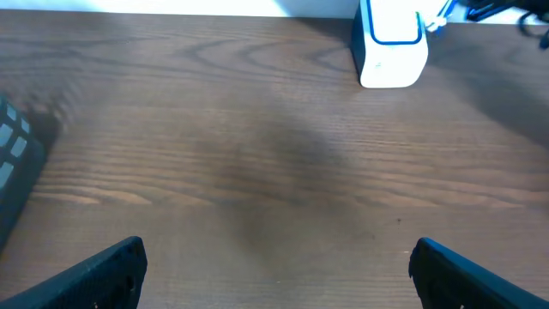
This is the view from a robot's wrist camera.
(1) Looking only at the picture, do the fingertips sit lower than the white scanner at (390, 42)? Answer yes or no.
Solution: yes
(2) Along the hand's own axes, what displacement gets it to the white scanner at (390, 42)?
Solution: 15.5 centimetres to the right, then 4.4 centimetres up, then 33.7 centimetres forward
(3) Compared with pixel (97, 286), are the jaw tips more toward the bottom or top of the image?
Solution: top
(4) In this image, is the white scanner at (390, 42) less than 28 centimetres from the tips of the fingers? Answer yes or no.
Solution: no
